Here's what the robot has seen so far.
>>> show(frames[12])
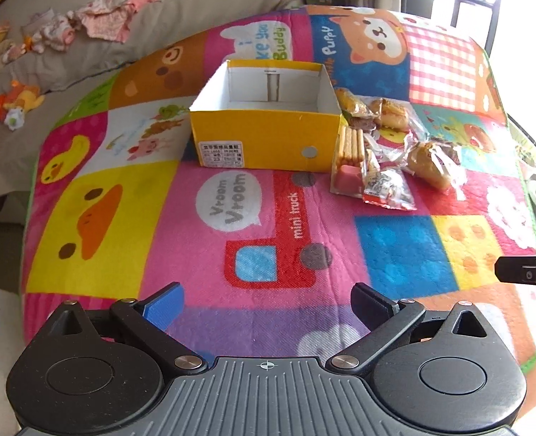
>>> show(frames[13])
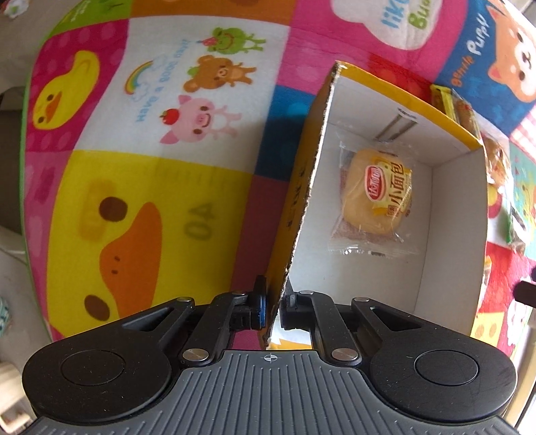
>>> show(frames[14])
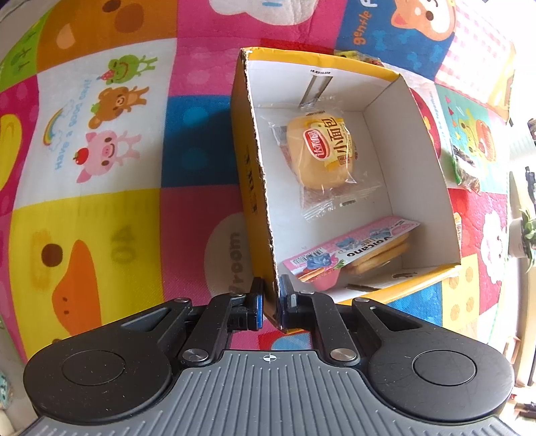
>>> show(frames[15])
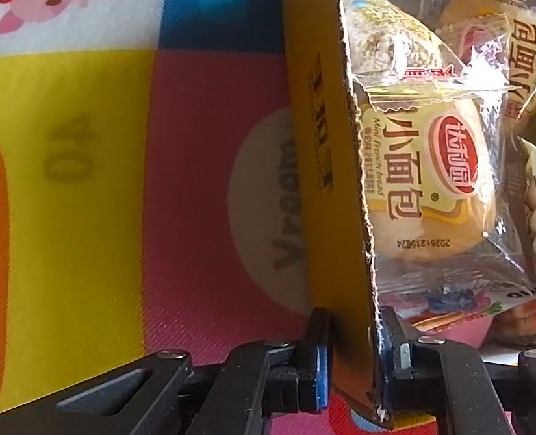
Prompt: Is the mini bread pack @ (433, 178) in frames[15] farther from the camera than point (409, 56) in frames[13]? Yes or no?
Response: no

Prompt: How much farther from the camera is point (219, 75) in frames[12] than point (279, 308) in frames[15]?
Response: 14.4 cm

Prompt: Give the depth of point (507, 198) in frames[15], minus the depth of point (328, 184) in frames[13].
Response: -2.6 cm

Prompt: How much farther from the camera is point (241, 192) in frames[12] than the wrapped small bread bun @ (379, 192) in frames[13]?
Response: 10.1 cm

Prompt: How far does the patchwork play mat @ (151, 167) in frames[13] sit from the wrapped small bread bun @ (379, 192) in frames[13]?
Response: 18.5 cm

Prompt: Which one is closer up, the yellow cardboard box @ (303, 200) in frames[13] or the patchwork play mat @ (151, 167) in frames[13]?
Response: the yellow cardboard box

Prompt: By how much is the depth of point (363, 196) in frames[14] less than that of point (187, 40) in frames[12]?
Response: 19.7 cm

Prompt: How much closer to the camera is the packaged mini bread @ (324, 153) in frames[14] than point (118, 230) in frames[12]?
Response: 5.3 cm

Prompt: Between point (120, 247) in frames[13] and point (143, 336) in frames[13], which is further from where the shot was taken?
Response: point (120, 247) in frames[13]

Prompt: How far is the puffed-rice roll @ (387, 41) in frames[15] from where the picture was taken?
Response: 15.7 cm

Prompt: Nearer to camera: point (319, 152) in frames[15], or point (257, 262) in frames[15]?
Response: point (319, 152) in frames[15]

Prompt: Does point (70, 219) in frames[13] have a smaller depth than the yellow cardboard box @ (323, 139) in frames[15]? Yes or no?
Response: no

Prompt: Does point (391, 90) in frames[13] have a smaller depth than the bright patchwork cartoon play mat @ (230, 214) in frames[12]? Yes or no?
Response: yes

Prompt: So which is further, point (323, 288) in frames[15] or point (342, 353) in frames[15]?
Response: point (323, 288) in frames[15]

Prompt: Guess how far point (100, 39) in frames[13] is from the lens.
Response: 21.0 cm

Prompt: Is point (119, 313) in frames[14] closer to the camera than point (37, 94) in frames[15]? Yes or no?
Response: yes

